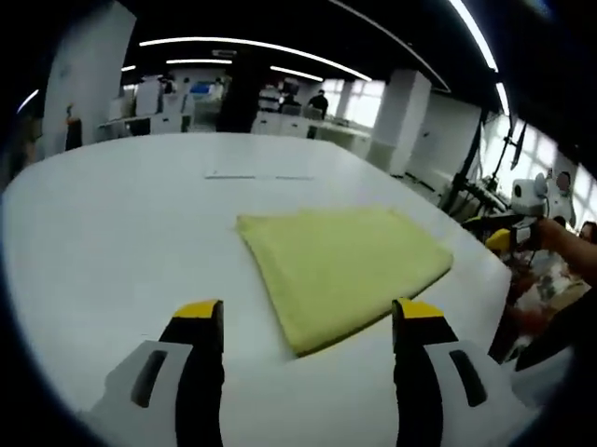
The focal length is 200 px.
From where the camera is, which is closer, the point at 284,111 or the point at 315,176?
the point at 315,176

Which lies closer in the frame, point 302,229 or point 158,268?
point 158,268

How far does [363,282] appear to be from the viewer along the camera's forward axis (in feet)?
0.81

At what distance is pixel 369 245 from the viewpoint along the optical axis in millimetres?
319

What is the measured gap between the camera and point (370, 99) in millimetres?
4774

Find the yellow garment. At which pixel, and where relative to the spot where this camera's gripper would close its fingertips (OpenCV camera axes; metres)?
(341, 270), offset (0.050, 0.019, 0.132)

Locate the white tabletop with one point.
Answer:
(122,233)

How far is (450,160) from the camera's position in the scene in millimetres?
3679

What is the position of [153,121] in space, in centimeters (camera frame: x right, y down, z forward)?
(-163.7, -104.1, 144.5)

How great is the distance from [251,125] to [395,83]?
3.81 meters

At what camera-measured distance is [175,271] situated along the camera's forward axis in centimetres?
19.2

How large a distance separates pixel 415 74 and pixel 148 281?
503.5 cm

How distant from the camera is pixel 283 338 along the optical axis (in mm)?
164

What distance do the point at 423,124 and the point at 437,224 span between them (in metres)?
5.13

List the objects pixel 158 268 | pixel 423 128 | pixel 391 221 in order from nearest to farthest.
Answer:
1. pixel 158 268
2. pixel 391 221
3. pixel 423 128

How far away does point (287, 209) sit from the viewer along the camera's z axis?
364mm

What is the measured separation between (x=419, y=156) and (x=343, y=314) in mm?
5348

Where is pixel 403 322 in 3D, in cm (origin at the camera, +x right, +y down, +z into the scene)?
(4.8, 5.2, 8.1)

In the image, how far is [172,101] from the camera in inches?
60.03
